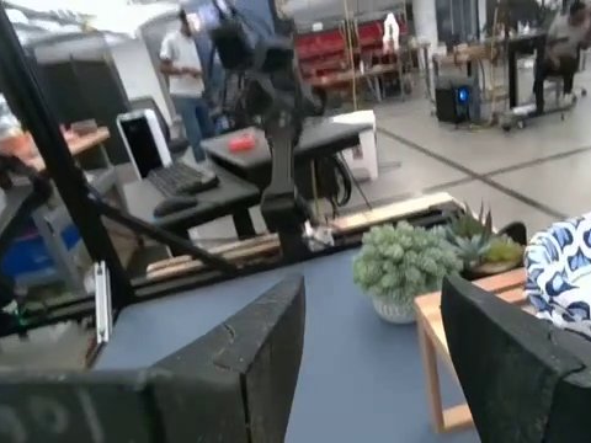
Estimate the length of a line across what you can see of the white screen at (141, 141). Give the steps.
Real size ≈ 21.8 cm
Opposite edges: (126, 147), (163, 134)
Size in the image = √((163 − 126)² + (147 − 134)²) = 39 px
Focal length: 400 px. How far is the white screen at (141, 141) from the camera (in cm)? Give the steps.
Depth = focal length × real size ÷ size in the image = 400 × 21.8 ÷ 39 = 223.6 cm
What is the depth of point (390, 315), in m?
0.590
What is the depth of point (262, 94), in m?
0.601
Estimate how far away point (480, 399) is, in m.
0.083
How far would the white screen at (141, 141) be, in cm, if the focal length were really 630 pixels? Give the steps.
Depth = focal length × real size ÷ size in the image = 630 × 21.8 ÷ 39 = 352.2 cm
